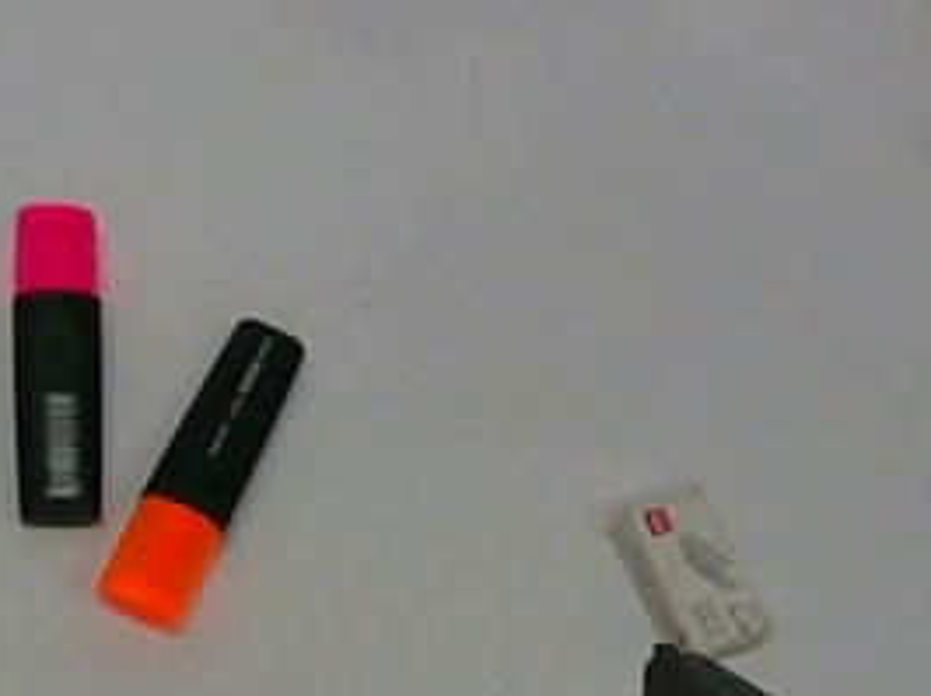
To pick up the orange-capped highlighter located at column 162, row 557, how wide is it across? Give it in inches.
around 1.0 in
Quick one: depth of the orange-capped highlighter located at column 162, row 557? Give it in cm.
around 39.4 cm
